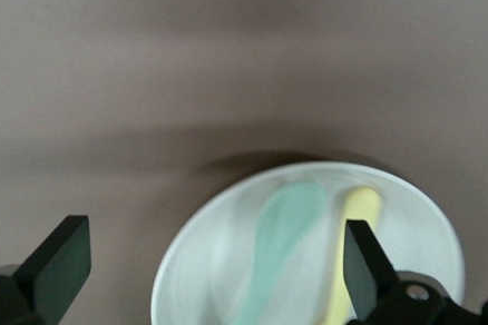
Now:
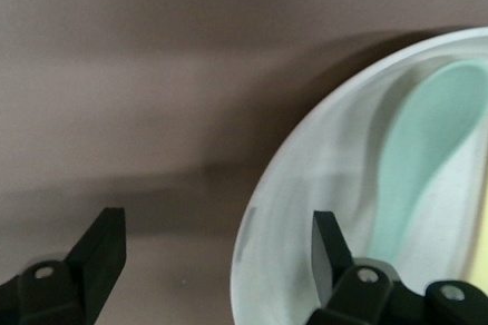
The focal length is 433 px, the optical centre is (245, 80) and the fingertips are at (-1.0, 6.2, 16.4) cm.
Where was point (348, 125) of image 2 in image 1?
[238, 210]
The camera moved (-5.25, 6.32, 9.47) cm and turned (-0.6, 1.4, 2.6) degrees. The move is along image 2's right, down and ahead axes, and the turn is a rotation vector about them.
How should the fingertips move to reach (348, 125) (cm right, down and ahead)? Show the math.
In image 1: (238, 210)
Lens distortion: small
Without the rotation = (238, 210) rotated by (0.6, -1.4, -2.6) degrees = (233, 206)
Parallax in x = 233 - 348 = -115 px
Pixels from centre = 233 - 245 = -12 px
Depth = (focal length · move right - pixels from centre · move ahead) / parallax = (433 · (-5.25) - (-12) · 9.47) / (-115) = (-2273.25 - (-113.64)) / (-115) = -2159.61 / (-115) = 18.8 cm
Right of the camera = (x - centre x) · depth / focal length = (348 - 245) · 18.8 / 433 = 4.5 cm
Down from the camera = (y - centre y) · depth / focal length = (125 - 80) · 18.8 / 433 = 2.0 cm
From the fingertips = (right, down, depth) - fingertips = (4.5, 2.0, 18.8) - (-1.0, 6.2, 16.4) = (5.5, -4.2, 2.4) cm
Would the fingertips close on that exact spot? no
